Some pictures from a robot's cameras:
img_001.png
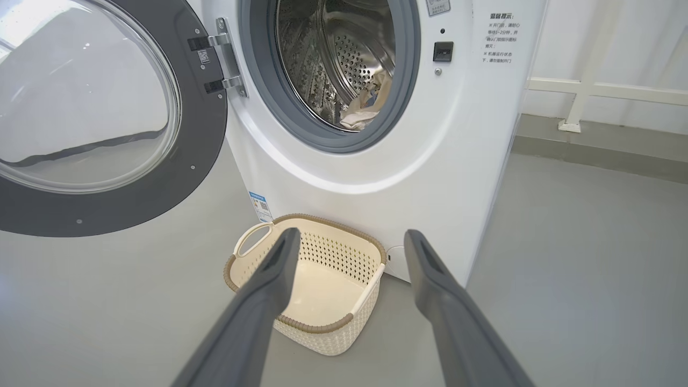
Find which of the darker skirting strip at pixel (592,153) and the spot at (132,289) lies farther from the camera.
The darker skirting strip at pixel (592,153)

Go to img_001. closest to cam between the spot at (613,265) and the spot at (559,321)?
The spot at (559,321)

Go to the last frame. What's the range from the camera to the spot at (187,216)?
858 millimetres

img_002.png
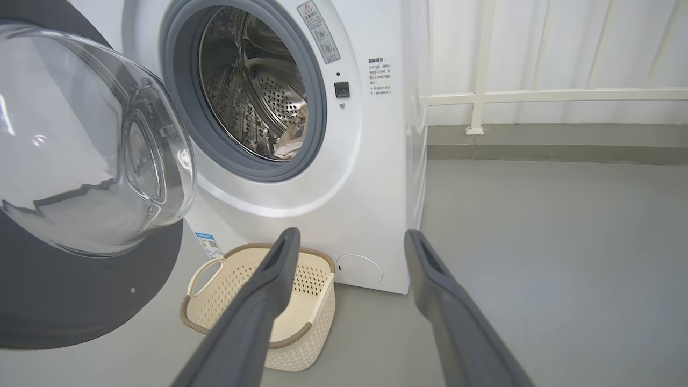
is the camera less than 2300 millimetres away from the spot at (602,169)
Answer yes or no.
Yes

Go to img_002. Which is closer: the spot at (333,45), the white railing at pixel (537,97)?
The spot at (333,45)

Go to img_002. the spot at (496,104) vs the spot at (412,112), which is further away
The spot at (496,104)

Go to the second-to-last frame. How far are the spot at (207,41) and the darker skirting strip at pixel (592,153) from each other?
1169 millimetres

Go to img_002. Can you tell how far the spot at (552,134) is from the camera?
1048 millimetres

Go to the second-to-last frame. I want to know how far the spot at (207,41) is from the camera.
444 millimetres

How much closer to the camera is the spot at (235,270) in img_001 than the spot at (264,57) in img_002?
171 millimetres

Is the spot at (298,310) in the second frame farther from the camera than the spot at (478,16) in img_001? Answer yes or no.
Yes

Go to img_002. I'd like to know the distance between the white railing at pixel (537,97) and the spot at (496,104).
156 millimetres

